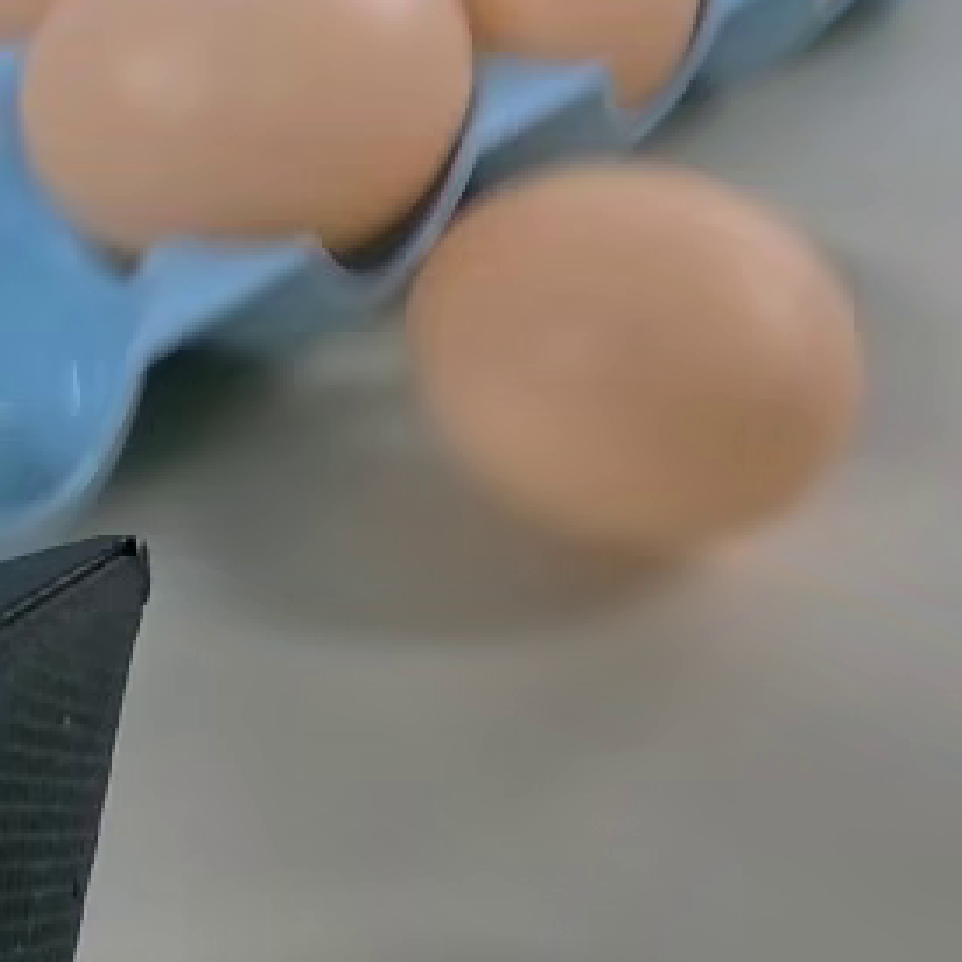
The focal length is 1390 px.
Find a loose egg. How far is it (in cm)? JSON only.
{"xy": [634, 351], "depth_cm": 13.9}
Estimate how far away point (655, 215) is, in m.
0.143
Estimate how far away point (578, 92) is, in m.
0.165
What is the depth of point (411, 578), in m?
0.153
